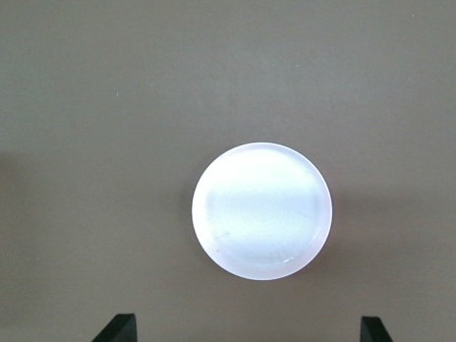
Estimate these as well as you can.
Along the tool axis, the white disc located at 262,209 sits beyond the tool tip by 353 mm.
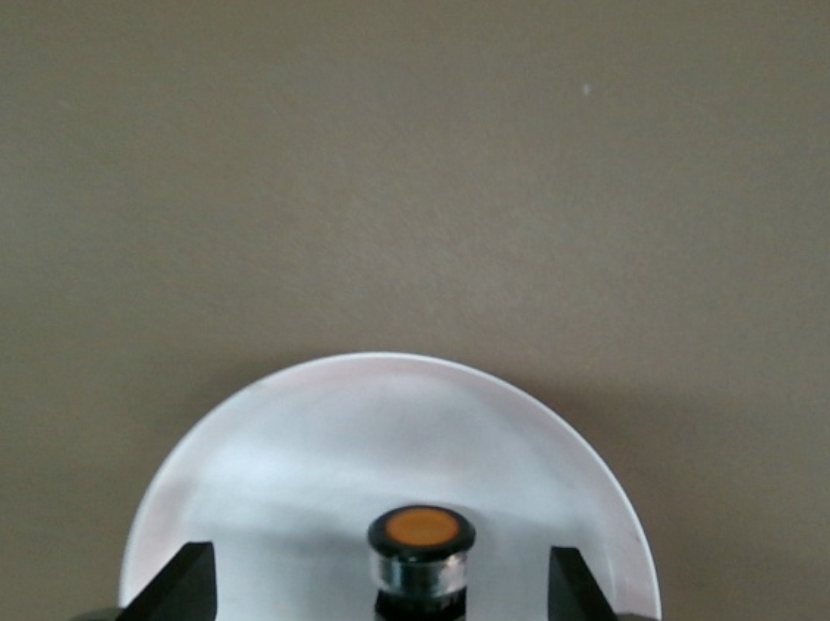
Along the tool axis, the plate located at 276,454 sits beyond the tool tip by 43 mm.
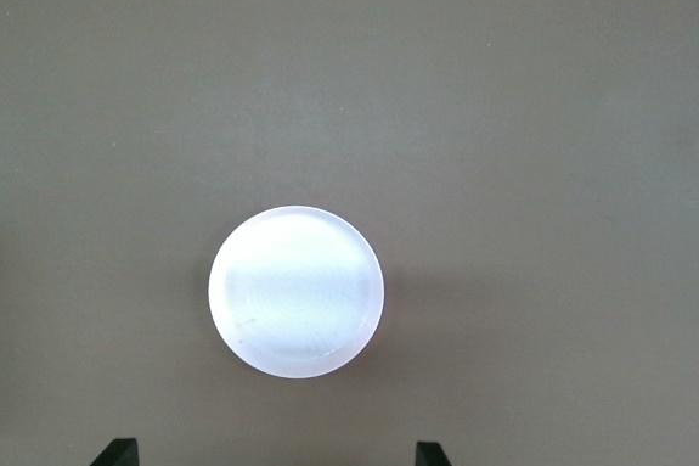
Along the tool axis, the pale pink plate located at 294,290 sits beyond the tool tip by 350 mm.
